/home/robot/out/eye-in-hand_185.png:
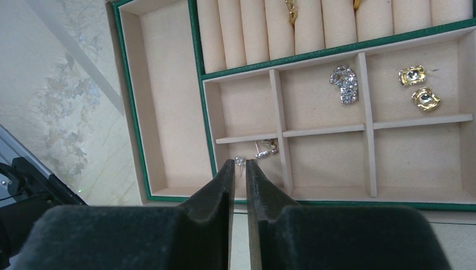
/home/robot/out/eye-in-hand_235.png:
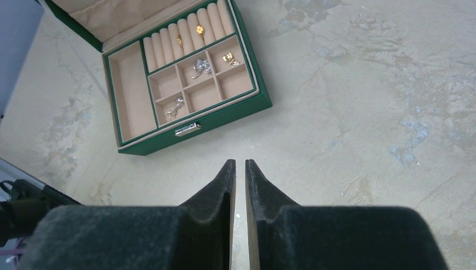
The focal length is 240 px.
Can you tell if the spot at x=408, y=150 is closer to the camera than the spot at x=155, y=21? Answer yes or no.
Yes
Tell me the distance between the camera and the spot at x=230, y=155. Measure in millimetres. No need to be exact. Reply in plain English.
The distance between the lens and the spot at x=230, y=155 is 364 millimetres.
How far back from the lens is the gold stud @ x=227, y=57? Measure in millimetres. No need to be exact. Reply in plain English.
From the viewpoint of this photo, the gold stud @ x=227, y=57 is 336 millimetres away.
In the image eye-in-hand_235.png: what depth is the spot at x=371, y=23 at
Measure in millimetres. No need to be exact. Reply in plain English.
By my estimate, the spot at x=371, y=23 is 331 millimetres from the camera.
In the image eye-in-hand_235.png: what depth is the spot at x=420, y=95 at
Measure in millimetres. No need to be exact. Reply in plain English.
The z-distance from the camera to the spot at x=420, y=95 is 300 millimetres.
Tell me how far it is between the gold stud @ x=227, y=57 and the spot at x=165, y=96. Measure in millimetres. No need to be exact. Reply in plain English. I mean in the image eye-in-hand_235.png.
Taking depth into account, the gold stud @ x=227, y=57 and the spot at x=165, y=96 are 102 millimetres apart.
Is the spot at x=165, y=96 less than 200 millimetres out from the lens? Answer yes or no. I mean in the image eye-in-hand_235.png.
No
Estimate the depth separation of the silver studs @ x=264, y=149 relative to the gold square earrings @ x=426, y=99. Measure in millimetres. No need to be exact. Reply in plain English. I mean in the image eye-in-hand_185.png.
The front-to-back separation from the gold square earrings @ x=426, y=99 back to the silver studs @ x=264, y=149 is 40 millimetres.
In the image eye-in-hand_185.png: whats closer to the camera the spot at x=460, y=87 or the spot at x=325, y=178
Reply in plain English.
Of the spot at x=460, y=87 and the spot at x=325, y=178, the one in front from the camera's view is the spot at x=460, y=87.
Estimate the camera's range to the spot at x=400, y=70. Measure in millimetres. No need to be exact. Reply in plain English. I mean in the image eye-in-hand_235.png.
In camera coordinates, the spot at x=400, y=70 has a depth of 311 millimetres.
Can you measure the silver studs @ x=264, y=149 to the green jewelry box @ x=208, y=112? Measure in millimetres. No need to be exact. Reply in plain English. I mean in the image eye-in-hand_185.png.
A straight line from the silver studs @ x=264, y=149 to the green jewelry box @ x=208, y=112 would be 45 millimetres long.
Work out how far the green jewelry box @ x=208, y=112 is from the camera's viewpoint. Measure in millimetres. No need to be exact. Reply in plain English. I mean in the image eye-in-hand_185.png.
By my estimate, the green jewelry box @ x=208, y=112 is 164 millimetres from the camera.
